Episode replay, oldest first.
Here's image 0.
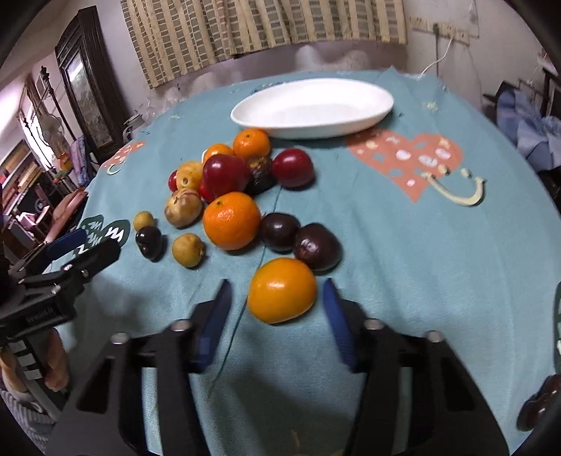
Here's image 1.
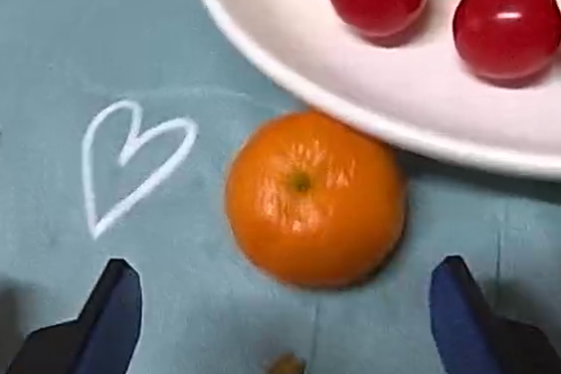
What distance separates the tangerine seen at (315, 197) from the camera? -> 13.8 centimeters.
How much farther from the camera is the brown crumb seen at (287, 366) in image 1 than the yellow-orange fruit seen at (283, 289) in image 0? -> 3.6 centimeters.
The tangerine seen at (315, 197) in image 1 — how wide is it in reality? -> 4.5 centimeters.
